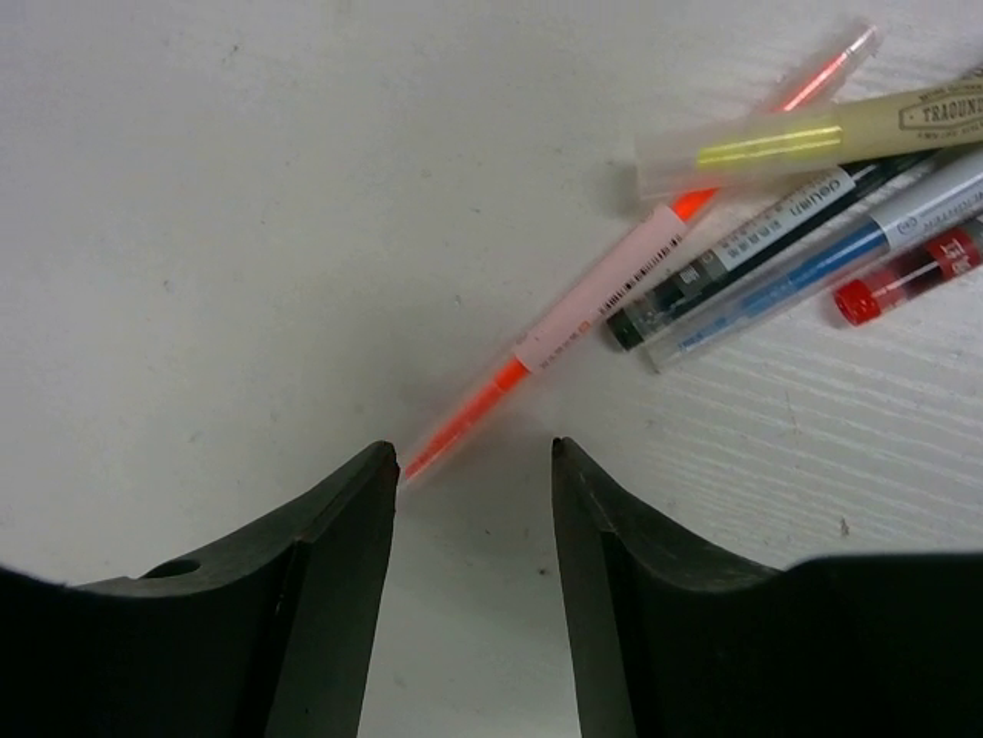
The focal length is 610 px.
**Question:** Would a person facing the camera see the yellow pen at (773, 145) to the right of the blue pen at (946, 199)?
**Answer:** yes

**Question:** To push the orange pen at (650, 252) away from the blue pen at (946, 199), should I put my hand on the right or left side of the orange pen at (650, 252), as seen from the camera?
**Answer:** right

